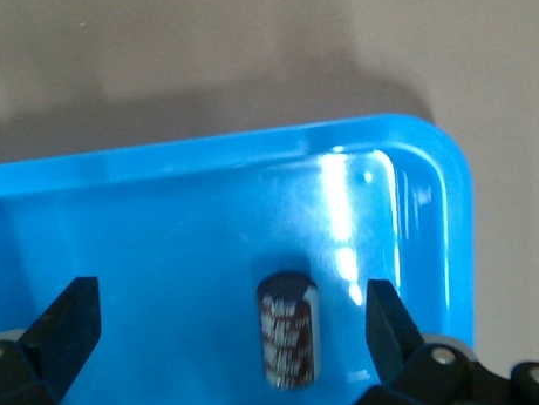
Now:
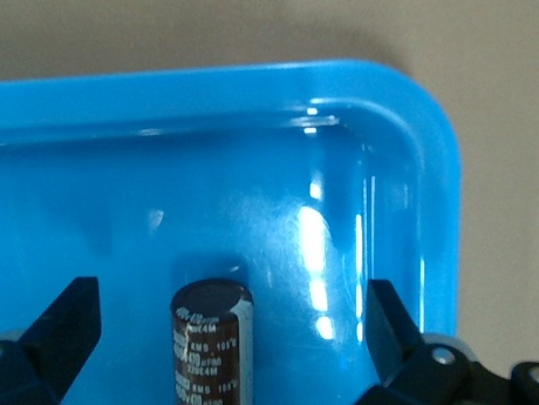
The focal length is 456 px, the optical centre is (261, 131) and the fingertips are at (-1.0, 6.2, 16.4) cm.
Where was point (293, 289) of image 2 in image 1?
[345, 275]
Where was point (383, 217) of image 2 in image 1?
[414, 218]
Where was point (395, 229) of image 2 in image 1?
[423, 226]
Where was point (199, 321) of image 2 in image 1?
[282, 306]
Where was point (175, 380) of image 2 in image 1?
[263, 349]
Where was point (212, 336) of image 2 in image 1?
[292, 317]
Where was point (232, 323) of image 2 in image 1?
[305, 306]
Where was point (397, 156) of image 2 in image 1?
[422, 177]
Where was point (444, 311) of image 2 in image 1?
[464, 291]
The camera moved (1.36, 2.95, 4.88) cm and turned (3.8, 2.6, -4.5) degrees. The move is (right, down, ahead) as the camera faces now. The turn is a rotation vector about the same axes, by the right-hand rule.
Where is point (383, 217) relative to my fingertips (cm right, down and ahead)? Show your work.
Same point in image 1: (414, 218)
Lens distortion: small
With the camera's turn undone = (414, 218) rotated by (-3.8, -2.6, 4.5) degrees = (385, 259)
Disparity in y = 259 - 217 = 42 px
Pixels from centre = 259 - 131 = 128 px
Depth = (focal length * move down - pixels from centre * move ahead) / disparity = (456 * 2.95 - 128 * 4.88) / 42 = (1345.2 - 624.64) / 42 = 720.56 / 42 = 17.2 cm
Right of the camera = (x - centre x) * depth / focal length = (383 - 261) * 17.2 / 456 = 4.6 cm
Down from the camera = (y - centre y) * depth / focal length = (217 - 131) * 17.2 / 456 = 3.2 cm
From the fingertips = (right, down, depth) - fingertips = (4.6, 3.2, 17.2) - (-1.0, 6.2, 16.4) = (5.6, -3.0, 0.8) cm
Between the fingers? no
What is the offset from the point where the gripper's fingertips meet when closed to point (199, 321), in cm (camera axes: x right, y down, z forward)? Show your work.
Same point in image 1: (282, 306)
Lens distortion: small
With the camera's turn undone = (282, 306) rotated by (-3.8, -2.6, 4.5) degrees = (246, 342)
Disparity in x = 246 - 199 = 47 px
Pixels from centre = 246 - 261 = -15 px
Depth = (focal length * move right - pixels from centre * move ahead) / disparity = (456 * 1.36 - (-15) * 4.88) / 47 = (620.16 - (-73.2)) / 47 = 693.36 / 47 = 14.8 cm
Right of the camera = (x - centre x) * depth / focal length = (199 - 261) * 14.8 / 456 = -2.0 cm
Down from the camera = (y - centre y) * depth / focal length = (321 - 131) * 14.8 / 456 = 6.2 cm
From the fingertips = (right, down, depth) - fingertips = (-2.0, 6.2, 14.8) - (-1.0, 6.2, 16.4) = (-1.0, 0.0, -1.6) cm
Between the fingers? yes
